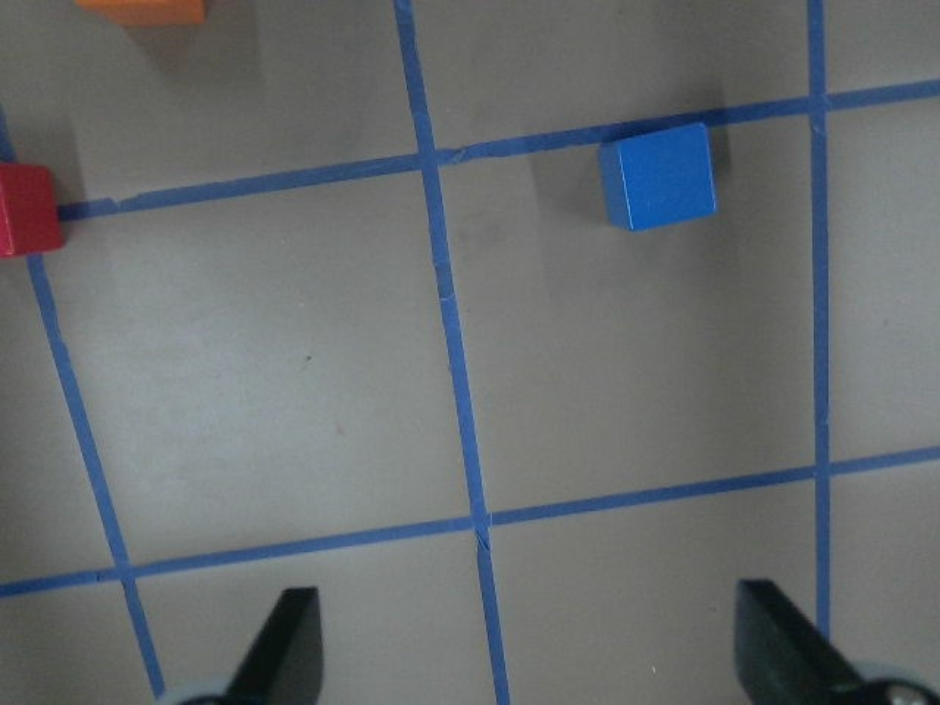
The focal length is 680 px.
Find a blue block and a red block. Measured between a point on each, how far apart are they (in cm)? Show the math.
Blue block: at (657, 172), depth ≈ 36.9 cm
Red block: at (31, 228), depth ≈ 38.2 cm
Difference in the image plane ≈ 34.8 cm
Depth difference = 38.2 - 36.9 = 1.3 cm
Straight-line distance = √(difference in the image plane² + depth difference²) = √(34.8² + 1.3²) = 34.8 cm
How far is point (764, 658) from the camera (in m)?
0.13
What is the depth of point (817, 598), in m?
0.50
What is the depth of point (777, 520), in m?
0.48
